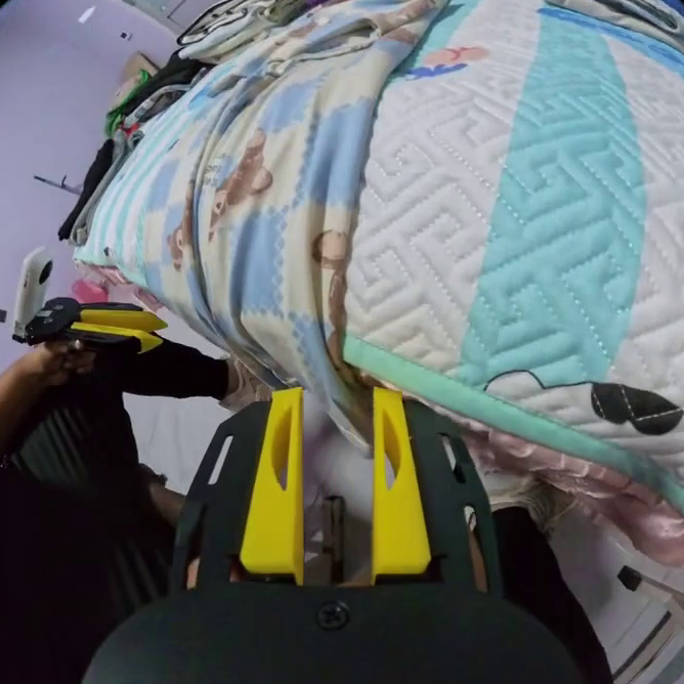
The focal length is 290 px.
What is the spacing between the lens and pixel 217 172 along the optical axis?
0.707 ft

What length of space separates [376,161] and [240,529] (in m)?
0.168

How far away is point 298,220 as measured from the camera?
15.5 centimetres

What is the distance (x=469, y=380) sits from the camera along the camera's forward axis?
4.89 inches

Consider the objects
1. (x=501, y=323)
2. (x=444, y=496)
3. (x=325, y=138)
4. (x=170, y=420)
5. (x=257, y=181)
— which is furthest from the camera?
(x=170, y=420)

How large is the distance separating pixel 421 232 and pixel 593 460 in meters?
0.132

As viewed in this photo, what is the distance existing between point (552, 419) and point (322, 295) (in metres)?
0.129

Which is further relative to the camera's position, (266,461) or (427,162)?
(427,162)

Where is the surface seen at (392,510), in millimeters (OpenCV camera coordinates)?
(13, 42, 64)

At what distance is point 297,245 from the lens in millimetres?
157

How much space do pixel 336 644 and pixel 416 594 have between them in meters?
0.018

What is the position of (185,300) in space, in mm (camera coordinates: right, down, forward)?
(-154, -46, 264)

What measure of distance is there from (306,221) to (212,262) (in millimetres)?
100

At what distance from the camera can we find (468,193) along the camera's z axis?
0.114 m

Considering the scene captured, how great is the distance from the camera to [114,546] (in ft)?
0.605

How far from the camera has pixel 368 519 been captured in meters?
0.588

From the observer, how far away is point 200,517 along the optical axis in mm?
61

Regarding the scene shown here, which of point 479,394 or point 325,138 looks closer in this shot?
point 479,394

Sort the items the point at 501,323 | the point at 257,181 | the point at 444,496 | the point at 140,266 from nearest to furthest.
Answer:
1. the point at 444,496
2. the point at 501,323
3. the point at 257,181
4. the point at 140,266

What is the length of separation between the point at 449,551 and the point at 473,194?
0.132 meters

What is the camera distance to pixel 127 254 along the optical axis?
1.179 feet

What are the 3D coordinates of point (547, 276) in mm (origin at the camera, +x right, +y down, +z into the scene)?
(79, -28, 96)

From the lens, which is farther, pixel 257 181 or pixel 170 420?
pixel 170 420
